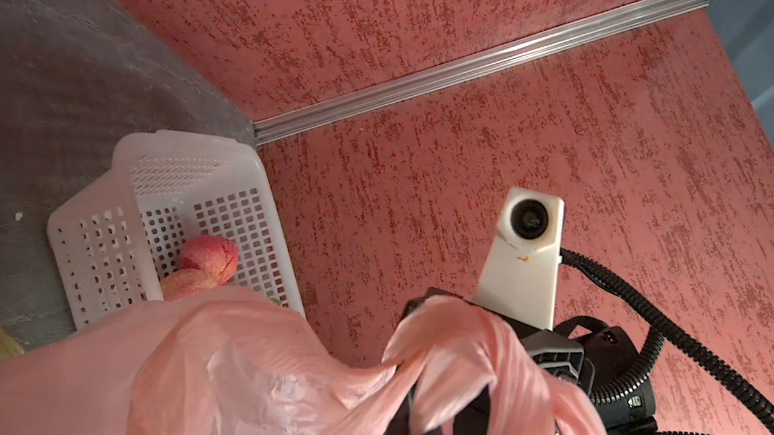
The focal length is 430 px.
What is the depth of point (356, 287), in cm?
82.2
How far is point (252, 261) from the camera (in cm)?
55.9
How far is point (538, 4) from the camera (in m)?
0.773
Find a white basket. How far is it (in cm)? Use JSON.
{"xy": [197, 193], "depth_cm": 54.0}
